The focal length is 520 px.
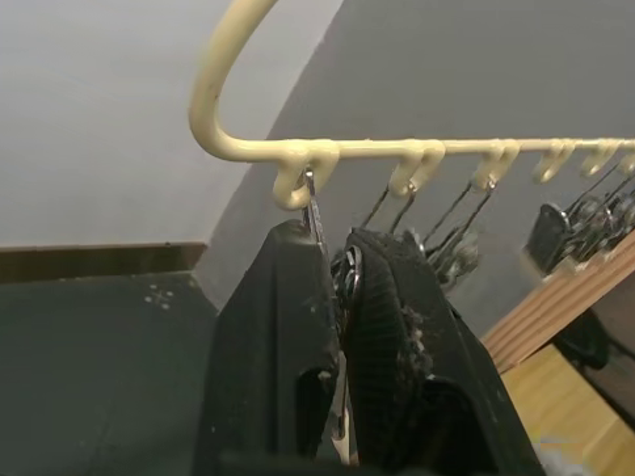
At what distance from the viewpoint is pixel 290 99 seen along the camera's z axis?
102.1 cm

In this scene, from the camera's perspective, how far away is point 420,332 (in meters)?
0.071

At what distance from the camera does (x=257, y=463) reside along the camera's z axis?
53 millimetres

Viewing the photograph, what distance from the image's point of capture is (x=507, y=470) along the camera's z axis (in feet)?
0.209

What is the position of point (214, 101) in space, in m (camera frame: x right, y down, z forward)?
(-0.019, -0.025, 0.092)

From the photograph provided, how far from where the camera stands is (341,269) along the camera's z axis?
9.2 centimetres

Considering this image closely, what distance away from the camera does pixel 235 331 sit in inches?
2.78

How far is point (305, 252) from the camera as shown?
0.081 m

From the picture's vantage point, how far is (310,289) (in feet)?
0.239

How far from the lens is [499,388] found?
6.9 centimetres
